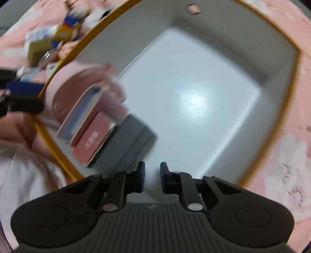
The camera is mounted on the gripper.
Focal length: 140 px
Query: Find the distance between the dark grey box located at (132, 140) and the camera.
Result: ~14.5 cm
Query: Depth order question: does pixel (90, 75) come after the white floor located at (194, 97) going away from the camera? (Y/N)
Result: N
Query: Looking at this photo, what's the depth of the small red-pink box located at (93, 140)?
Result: ~13.7 cm
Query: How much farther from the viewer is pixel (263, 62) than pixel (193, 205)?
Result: ~12.0 cm
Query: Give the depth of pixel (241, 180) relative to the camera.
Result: ~10.6 cm
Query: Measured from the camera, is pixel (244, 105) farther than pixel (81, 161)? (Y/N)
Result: Y
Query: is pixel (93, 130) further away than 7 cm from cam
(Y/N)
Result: Y
